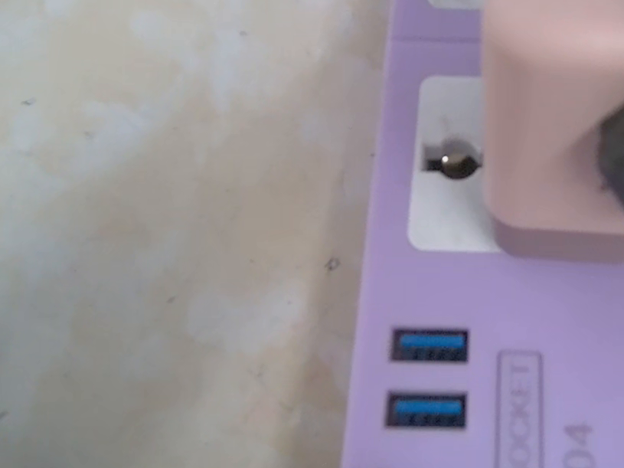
From the lens, the lavender power strip at x=495, y=456 is about 7.1cm away.
Point x=313, y=397 has a depth from the camera of 11.0cm.
The straight-line distance between the lavender power strip at x=495, y=456 and point x=12, y=19 is 15.2cm.
Point x=150, y=318 has a depth from the camera of 12.3cm.
Out of point x=96, y=274 and point x=12, y=19, closest to the camera is point x=96, y=274.
The range from the camera to point x=576, y=233 is 7.1cm.
